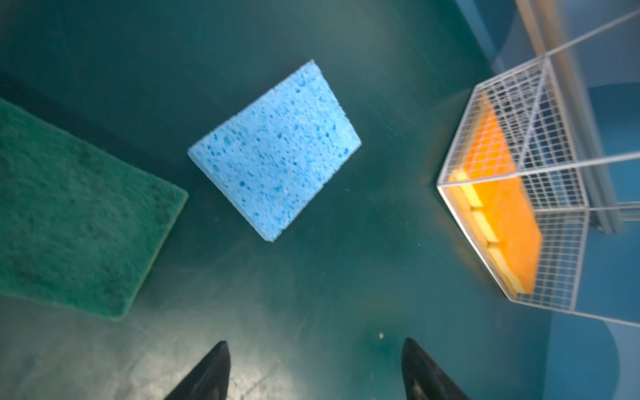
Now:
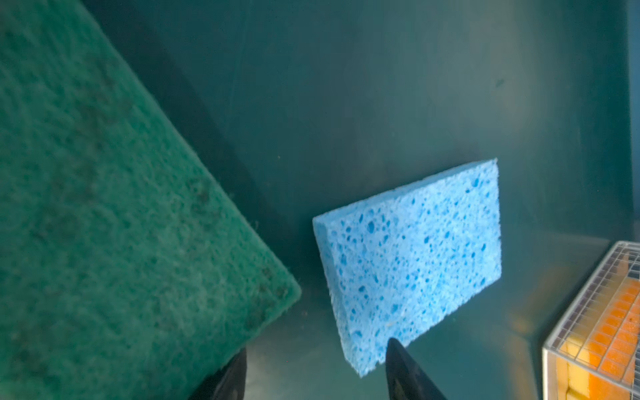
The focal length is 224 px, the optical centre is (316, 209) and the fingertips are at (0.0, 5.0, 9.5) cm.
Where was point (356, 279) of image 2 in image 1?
[234, 178]
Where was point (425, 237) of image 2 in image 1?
[277, 134]
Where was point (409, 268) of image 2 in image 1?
[274, 159]
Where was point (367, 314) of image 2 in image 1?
[256, 199]
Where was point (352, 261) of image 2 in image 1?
[224, 167]
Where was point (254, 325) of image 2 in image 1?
[163, 222]
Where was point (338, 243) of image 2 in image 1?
[206, 158]
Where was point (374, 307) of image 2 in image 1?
[259, 193]
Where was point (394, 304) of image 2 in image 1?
[275, 187]
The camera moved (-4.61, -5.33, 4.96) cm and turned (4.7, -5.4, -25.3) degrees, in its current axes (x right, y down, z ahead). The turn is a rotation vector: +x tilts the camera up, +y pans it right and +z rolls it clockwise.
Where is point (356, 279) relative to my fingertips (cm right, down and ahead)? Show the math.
Match in image 1: (234, 178)
Lens distortion: small
With the camera's turn undone = (234, 178) rotated by (-4.7, 5.4, 25.3) degrees = (274, 170)
Shift in y = 170 - 279 = -109 px
Pixels from centre = 170 - 209 = -39 px
Depth = (focal length · move down - pixels from centre · move ahead) / shift = (224 · (-5.33) - (-39) · 4.96) / (-109) = (-1193.92 - (-193.44)) / (-109) = -1000.48 / (-109) = 9.2 cm
Right of the camera ≈ 1.6 cm
Down from the camera ≈ 2.6 cm
From the fingertips = (right, down, depth) - fingertips = (1.6, 2.6, 9.2) - (0.0, 5.0, 9.5) = (1.6, -2.4, -0.3) cm
Between the fingers? no
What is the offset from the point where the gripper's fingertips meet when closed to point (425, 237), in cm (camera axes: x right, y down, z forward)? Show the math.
Match in image 1: (277, 134)
Lens distortion: small
With the camera's turn undone = (277, 134) rotated by (-4.7, 5.4, 25.3) degrees = (329, 149)
Shift in x = 329 - 425 = -96 px
Pixels from centre = 329 - 316 = 13 px
Depth = (focal length · move right - pixels from centre · move ahead) / shift = (224 · (-4.61) - 13 · 4.96) / (-96) = (-1032.64 - 64.48) / (-96) = -1097.12 / (-96) = 11.4 cm
Right of the camera = (x - centre x) · depth / focal length = (425 - 316) · 11.4 / 224 = 5.5 cm
Down from the camera = (y - centre y) · depth / focal length = (237 - 209) · 11.4 / 224 = 1.4 cm
From the fingertips = (right, down, depth) - fingertips = (5.5, 1.4, 11.4) - (0.0, 5.0, 9.5) = (5.5, -3.6, 1.9) cm
Between the fingers? no
